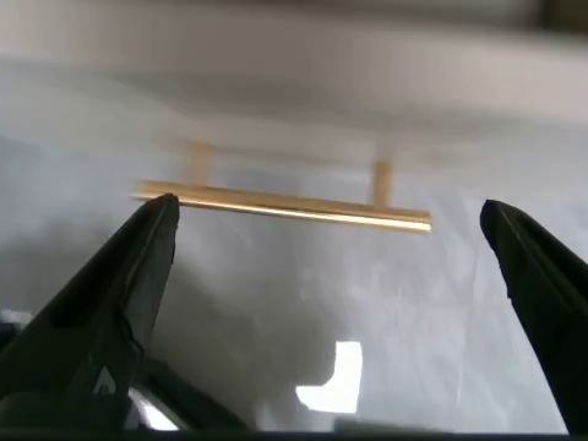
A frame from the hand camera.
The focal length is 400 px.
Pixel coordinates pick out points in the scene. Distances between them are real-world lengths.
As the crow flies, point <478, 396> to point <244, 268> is 189 mm.
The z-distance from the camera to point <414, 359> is 282 mm.
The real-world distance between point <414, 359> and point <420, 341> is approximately 14 mm.
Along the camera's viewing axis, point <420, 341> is 283 mm out.
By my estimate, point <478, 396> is 280 mm from the camera.
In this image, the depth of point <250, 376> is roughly 286 mm.
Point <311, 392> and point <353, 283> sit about 83 mm from each other.
